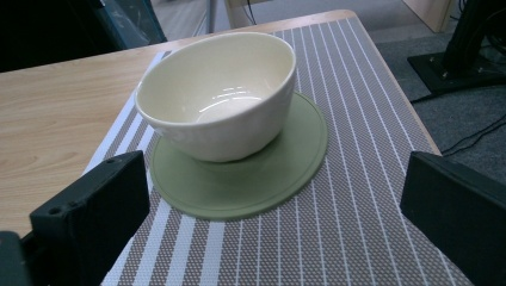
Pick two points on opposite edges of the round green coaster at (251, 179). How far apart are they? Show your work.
Physical size ≈ 14.1 cm
Edge pixels: (160, 192), (327, 136)
Size in the image = √((327 - 160)² + (192 - 136)²) = 176 px
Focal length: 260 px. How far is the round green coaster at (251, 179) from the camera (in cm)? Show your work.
Distance from the camera = focal length × physical size / size in the image = 260 × 14.1 / 176 = 20.8 cm
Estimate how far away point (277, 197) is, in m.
0.183
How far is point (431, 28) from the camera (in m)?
1.504
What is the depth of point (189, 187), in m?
0.205
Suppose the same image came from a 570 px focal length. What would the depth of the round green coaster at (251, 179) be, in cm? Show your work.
Distance from the camera = focal length × physical size / size in the image = 570 × 14.1 / 176 = 45.7 cm
